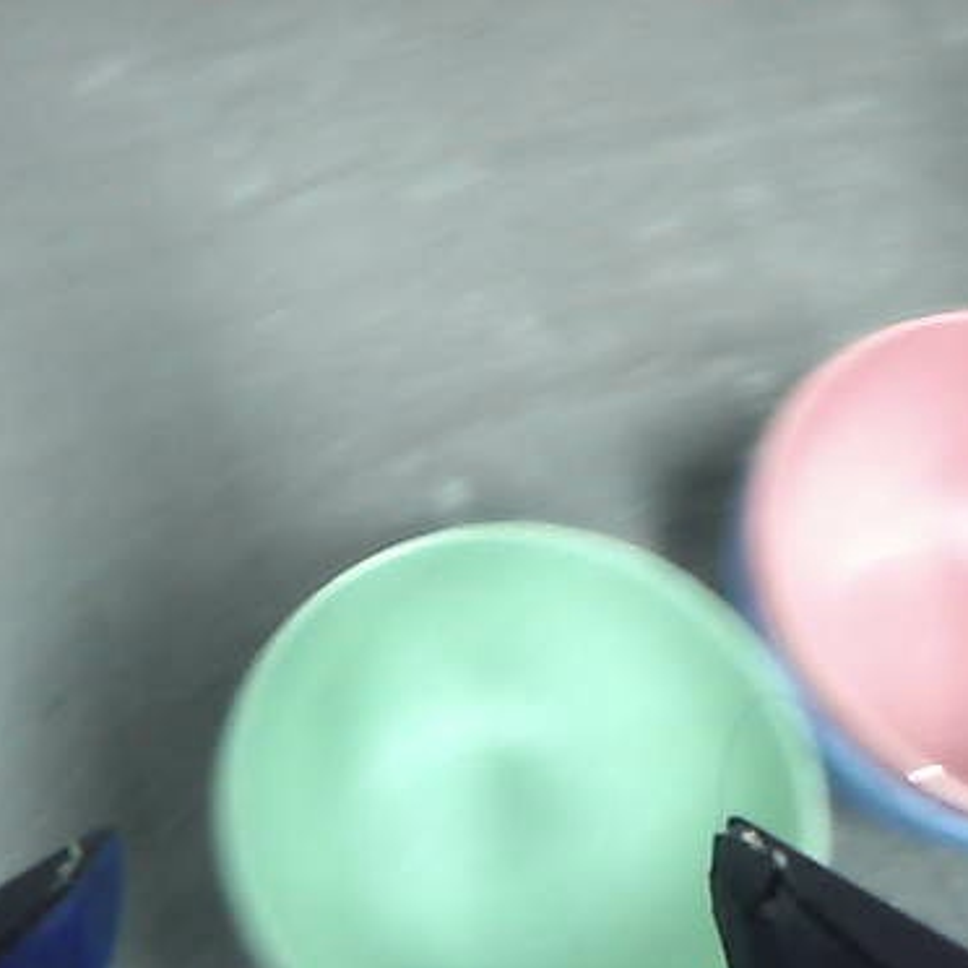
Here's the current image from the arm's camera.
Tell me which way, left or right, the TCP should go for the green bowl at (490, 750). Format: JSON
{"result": "right"}
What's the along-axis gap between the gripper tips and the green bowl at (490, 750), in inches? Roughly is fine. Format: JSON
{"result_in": 8}
